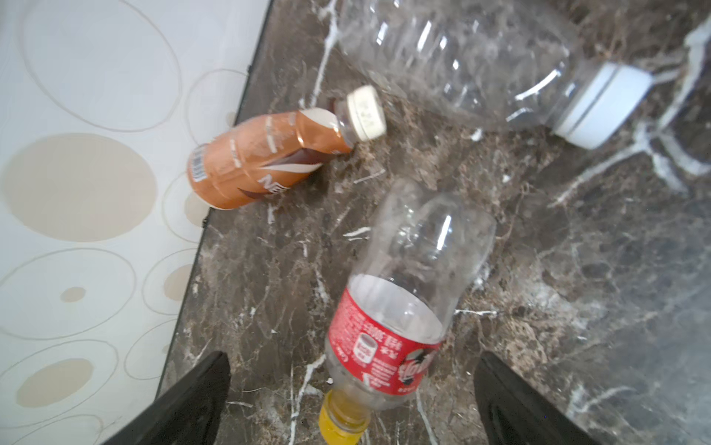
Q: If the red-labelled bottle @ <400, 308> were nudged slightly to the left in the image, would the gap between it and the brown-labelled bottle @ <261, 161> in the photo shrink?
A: yes
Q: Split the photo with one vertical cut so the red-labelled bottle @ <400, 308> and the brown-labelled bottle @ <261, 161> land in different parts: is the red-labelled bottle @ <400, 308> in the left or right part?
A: right
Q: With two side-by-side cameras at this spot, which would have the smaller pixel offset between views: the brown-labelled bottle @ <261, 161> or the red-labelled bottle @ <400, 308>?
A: the brown-labelled bottle
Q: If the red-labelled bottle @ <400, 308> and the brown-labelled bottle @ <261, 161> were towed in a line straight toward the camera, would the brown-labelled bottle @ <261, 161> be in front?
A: no
